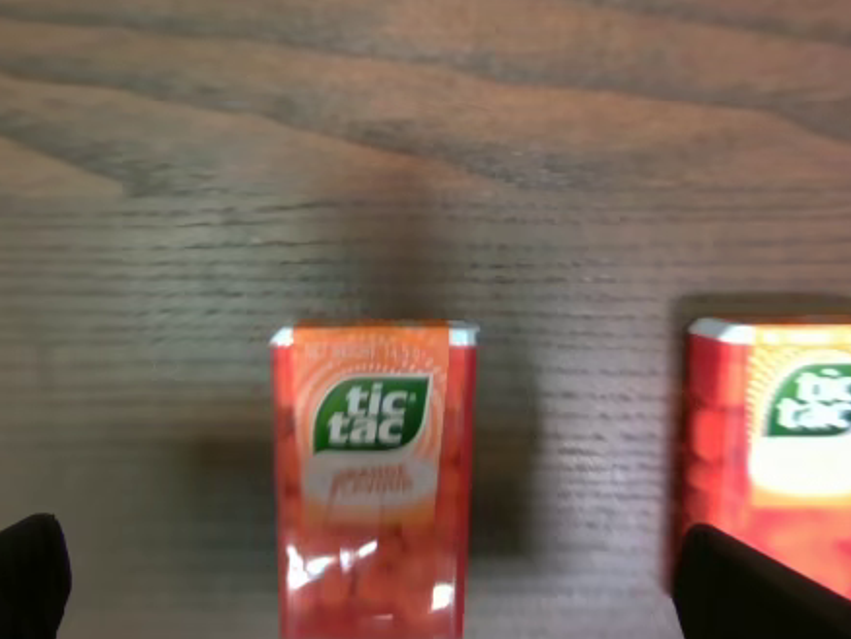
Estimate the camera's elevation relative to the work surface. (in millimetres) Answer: 130 mm
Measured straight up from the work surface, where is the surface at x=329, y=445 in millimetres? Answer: 18 mm
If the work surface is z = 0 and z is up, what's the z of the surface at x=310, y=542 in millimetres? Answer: 16 mm
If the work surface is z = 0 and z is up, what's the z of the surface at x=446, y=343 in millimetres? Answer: 17 mm
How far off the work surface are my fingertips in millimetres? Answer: 37 mm
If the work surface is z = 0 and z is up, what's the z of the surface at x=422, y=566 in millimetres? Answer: 16 mm
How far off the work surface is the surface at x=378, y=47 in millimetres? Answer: 0 mm
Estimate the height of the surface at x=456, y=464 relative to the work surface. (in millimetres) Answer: 16 mm
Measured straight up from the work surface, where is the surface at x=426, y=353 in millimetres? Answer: 18 mm
